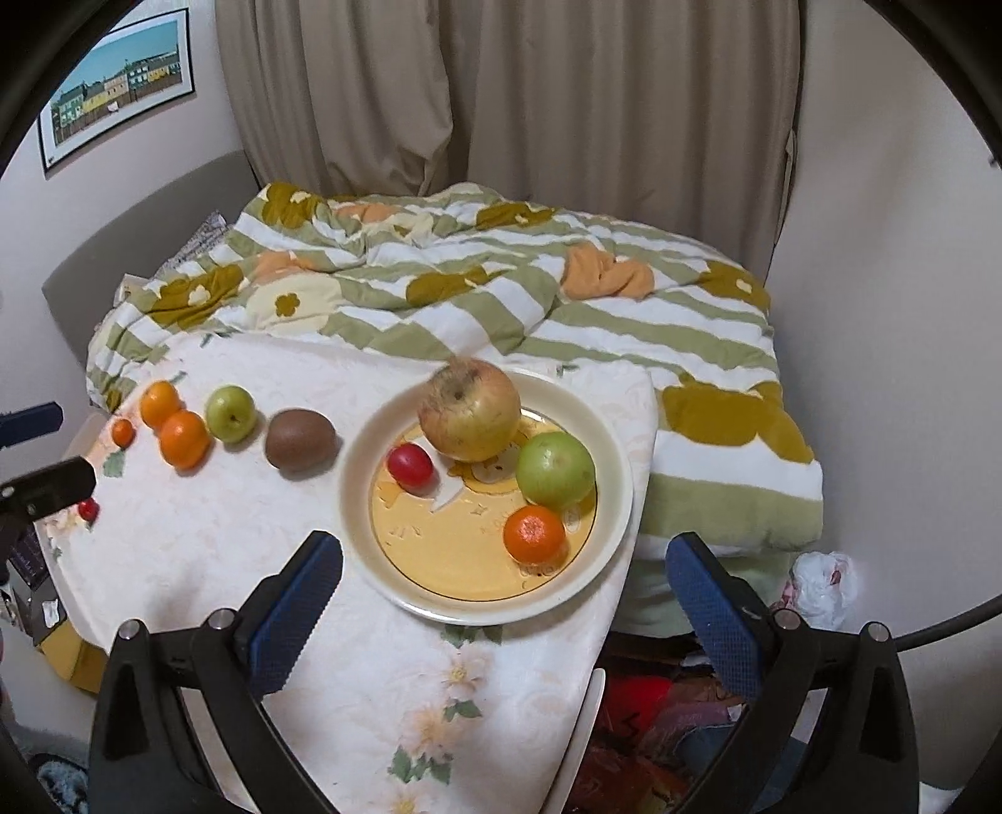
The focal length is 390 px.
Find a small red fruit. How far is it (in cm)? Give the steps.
Pixel: (408, 462)
Edges: (395, 448), (427, 485)
Size in the image = √((427 - 395)² + (485 - 448)²) = 49 px
True size ≈ 3.5 cm
Depth = focal length × true size / size in the image = 390 × 3.5 / 49 = 27.9 cm
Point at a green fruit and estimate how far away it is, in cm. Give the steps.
Pixel: (555, 473)
Edges: (537, 435), (572, 505)
Size in the image = √((572 - 537)² + (505 - 435)²) = 78 px
True size ≈ 5.0 cm
Depth = focal length × true size / size in the image = 390 × 5.0 / 78 = 25.0 cm
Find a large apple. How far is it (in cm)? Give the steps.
Pixel: (471, 405)
Edges: (452, 457), (487, 362)
Size in the image = √((487 - 452)² + (457 - 362)²) = 101 px
True size ≈ 6.8 cm
Depth = focal length × true size / size in the image = 390 × 6.8 / 101 = 26.3 cm
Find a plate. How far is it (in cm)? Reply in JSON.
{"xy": [544, 397], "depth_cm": 30.5}
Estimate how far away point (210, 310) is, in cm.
83.8
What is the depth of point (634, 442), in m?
0.286
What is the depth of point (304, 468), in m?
0.292
